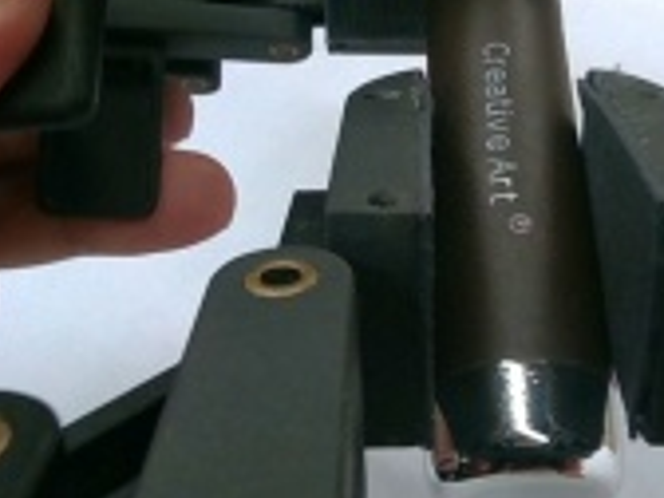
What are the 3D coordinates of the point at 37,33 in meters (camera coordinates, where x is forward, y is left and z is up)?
(0.106, 0.035, 0.026)

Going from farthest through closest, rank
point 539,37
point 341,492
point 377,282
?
point 539,37 → point 377,282 → point 341,492

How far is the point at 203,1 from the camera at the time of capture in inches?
6.04

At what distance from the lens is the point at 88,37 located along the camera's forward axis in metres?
0.112

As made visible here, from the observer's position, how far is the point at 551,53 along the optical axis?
0.342 feet

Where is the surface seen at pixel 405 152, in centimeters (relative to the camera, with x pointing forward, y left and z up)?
(8.4, -0.7, 1.0)

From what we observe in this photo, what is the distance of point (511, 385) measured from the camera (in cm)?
8.2

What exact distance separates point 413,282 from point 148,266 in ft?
0.826

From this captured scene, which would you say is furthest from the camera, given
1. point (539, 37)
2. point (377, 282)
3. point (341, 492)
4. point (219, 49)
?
point (219, 49)

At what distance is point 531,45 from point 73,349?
0.232 metres

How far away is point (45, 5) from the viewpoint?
0.345ft

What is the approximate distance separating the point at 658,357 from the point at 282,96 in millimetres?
309

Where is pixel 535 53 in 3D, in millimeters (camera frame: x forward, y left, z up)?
(102, -25, 24)

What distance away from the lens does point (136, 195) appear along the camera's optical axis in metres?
0.159

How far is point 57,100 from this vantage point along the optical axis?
0.363 feet

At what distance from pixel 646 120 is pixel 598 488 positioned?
38 mm

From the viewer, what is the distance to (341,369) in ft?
0.207

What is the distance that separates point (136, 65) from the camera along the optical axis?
15.7 centimetres

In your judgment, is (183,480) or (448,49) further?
(448,49)

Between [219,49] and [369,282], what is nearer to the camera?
[369,282]

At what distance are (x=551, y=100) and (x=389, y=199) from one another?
3.3 cm

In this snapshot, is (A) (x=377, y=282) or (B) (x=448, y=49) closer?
(A) (x=377, y=282)
